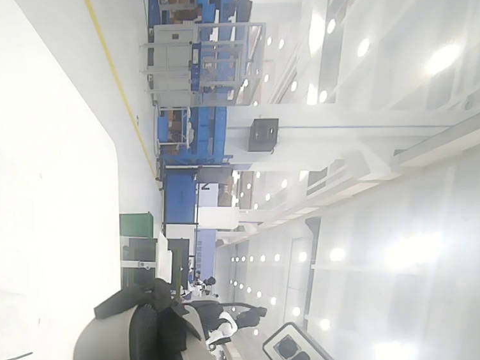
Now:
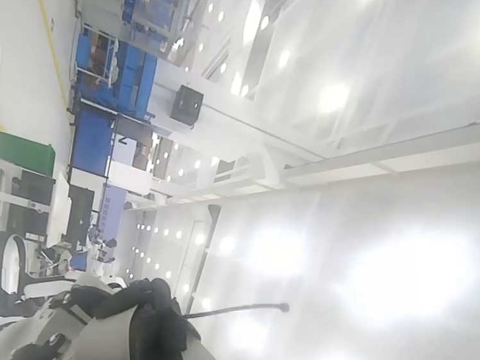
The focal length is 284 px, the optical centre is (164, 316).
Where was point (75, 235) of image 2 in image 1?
[178, 282]
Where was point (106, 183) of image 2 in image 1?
[197, 228]
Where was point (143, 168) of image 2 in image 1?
[228, 204]
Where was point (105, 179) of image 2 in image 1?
[195, 225]
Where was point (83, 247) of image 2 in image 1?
[185, 290]
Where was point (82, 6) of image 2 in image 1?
[157, 95]
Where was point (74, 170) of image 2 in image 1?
[168, 226]
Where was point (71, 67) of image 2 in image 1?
[155, 144]
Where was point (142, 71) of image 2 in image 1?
[214, 123]
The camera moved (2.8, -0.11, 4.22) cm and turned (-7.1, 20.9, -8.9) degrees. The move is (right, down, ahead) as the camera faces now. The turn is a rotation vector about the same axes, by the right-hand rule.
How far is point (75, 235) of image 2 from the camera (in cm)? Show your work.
In image 1: (178, 282)
Lens distortion: small
Without the rotation = (178, 282) rotated by (7.1, -20.9, 8.9) degrees = (79, 237)
Parallax in x = 79 - 75 = 4 px, too small to triangulate
Depth by eye: about 298.4 cm
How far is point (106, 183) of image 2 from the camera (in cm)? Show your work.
In image 1: (197, 228)
Lens distortion: small
Without the rotation = (197, 228) rotated by (7.1, -20.9, 8.9) degrees = (108, 184)
Parallax in x = 108 - 106 = 2 px, too small to triangulate
Depth by eye: about 577.1 cm
